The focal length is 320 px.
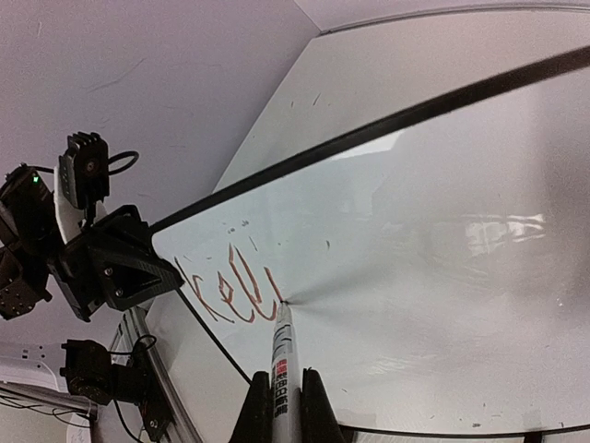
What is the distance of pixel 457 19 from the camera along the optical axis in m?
0.356

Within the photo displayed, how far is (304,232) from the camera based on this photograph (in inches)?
5.48

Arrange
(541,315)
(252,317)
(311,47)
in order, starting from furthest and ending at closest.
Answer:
(311,47) > (252,317) > (541,315)

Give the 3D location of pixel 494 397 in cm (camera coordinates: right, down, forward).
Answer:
(11.6, 9.8, 13.4)

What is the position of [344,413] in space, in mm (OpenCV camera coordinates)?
(14, 48, 69)

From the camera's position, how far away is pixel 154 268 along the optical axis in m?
0.209

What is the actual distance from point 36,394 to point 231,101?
0.789m

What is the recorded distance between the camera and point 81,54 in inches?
16.21

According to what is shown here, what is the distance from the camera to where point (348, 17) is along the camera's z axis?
56.6 centimetres

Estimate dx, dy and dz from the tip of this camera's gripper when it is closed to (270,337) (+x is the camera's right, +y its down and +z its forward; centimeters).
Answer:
(-1.4, 2.2, 10.1)

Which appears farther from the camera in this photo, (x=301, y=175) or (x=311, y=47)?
(x=311, y=47)

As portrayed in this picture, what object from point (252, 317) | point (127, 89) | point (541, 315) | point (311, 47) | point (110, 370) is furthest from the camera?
point (311, 47)

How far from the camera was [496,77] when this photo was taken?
7.5cm

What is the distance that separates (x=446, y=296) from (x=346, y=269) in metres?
0.046

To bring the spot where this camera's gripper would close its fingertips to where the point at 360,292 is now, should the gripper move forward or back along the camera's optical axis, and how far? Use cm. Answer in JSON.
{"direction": "forward", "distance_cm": 4.8}

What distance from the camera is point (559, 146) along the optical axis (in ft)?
0.242

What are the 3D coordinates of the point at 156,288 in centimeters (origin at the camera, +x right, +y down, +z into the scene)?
(-9.9, 4.9, 22.1)

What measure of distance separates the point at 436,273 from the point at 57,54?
1.988ft

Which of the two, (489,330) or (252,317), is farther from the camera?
(252,317)

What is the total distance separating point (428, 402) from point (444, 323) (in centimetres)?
7.3

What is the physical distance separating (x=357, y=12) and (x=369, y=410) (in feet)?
2.177

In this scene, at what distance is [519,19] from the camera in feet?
0.916

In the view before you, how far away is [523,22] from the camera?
0.274 meters

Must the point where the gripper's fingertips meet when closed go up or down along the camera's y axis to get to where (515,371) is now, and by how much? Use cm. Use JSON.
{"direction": "down", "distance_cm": 2.4}

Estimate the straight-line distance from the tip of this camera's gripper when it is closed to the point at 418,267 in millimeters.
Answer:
66

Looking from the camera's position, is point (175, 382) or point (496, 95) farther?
point (175, 382)

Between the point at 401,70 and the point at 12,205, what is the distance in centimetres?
48.9
